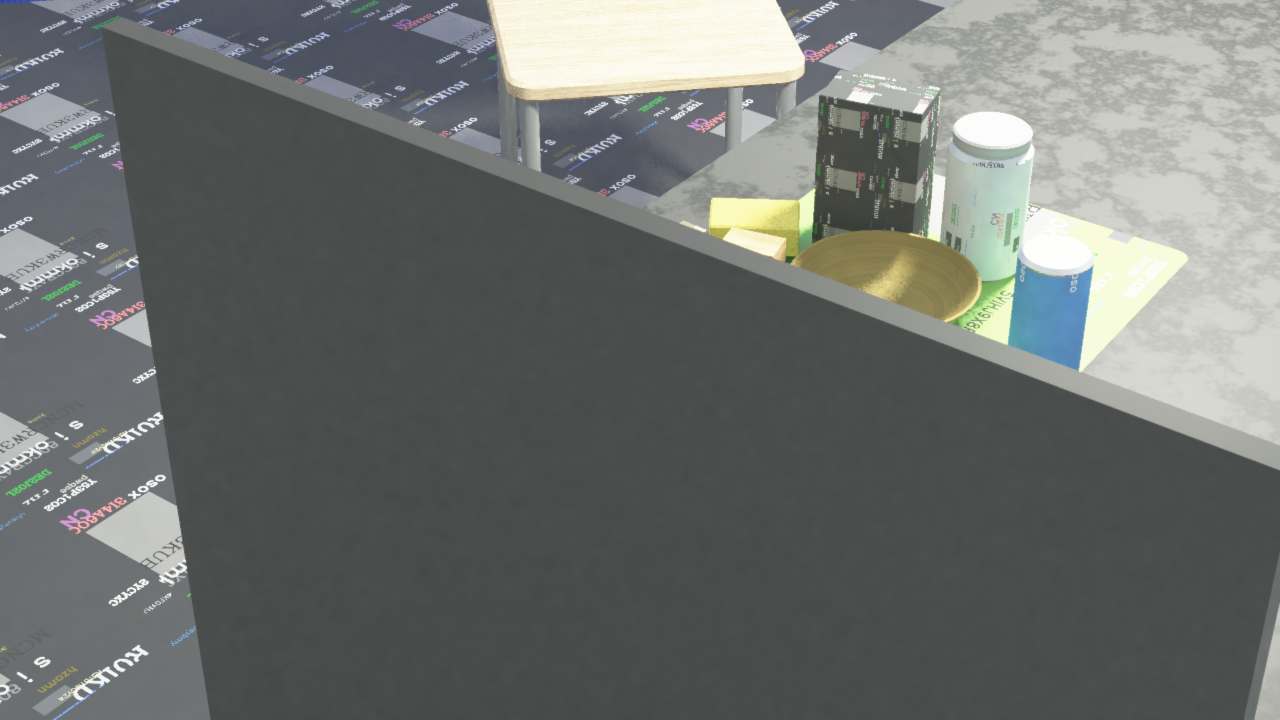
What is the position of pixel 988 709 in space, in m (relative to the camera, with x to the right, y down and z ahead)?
(0.208, 0.209, 1.246)

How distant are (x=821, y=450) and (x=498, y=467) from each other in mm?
286

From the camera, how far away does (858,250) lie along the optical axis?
2012 millimetres

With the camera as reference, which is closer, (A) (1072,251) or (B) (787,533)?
(B) (787,533)

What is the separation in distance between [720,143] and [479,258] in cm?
250.0

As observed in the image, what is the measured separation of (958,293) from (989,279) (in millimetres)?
56

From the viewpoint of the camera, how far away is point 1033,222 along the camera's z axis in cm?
210.2

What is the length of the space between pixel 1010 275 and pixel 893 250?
11.4cm

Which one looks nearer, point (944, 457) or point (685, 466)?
point (944, 457)

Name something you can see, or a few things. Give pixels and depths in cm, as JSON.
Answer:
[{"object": "box", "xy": [874, 155], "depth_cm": 198.6}, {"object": "can", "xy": [1051, 298], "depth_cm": 180.4}]

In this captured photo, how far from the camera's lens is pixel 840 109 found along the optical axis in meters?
1.975

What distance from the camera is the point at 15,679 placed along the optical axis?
2619mm

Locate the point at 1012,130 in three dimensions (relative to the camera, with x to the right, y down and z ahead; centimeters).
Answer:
(34.8, -21.4, 194.8)

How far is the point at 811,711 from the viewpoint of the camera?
4.417ft

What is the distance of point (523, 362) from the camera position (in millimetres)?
1365

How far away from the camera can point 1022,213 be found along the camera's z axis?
1.973m

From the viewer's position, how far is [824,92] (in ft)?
6.498

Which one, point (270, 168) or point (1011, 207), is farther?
point (1011, 207)
